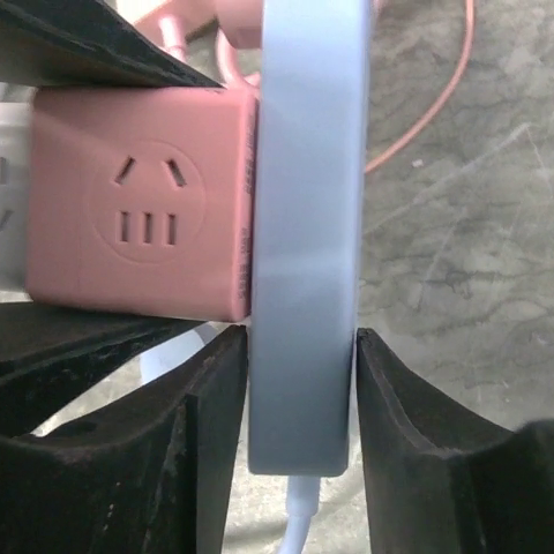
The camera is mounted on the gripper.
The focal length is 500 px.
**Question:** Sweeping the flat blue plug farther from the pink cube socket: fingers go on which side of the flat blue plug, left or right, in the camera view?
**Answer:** left

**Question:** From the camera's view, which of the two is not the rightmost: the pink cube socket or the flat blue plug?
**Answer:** the pink cube socket

